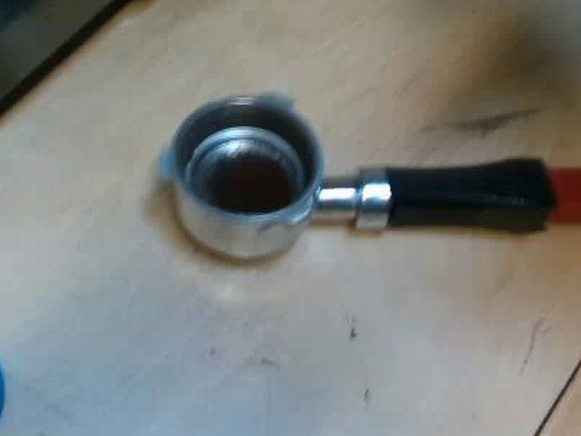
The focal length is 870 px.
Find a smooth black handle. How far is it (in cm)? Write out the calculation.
Position in the image: (508, 195)
Endpoints: (392, 195), (553, 195)
Span in the image = 553 - 392 = 161 px
Actual span ≈ 6.8 cm
Depth = focal length · actual span / span in the image = 870 · 6.8 / 161 = 36.7 cm
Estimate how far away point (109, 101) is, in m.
0.385
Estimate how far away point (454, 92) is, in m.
0.416
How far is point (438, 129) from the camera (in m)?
0.405
